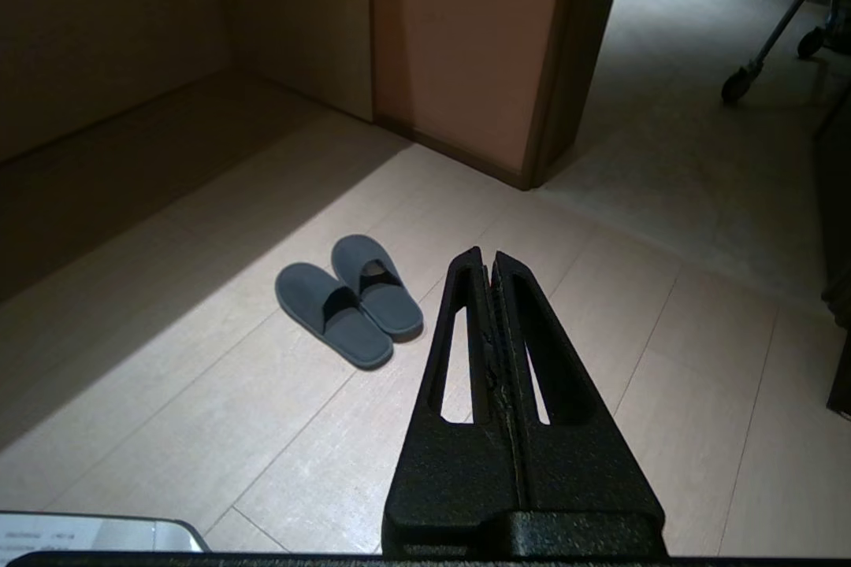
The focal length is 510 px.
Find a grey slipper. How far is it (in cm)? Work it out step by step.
Position in the image: (318, 302)
Opposite edges: (317, 337), (353, 291)
Size in pixels = √((353 − 317)² + (337 − 291)²) = 58 px
Actual size ≈ 10.2 cm
Distance = focal length × actual size / size in pixels = 510 × 10.2 / 58 = 89.7 cm
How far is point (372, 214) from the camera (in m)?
1.13
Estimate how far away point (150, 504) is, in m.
0.69
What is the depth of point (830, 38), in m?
2.02
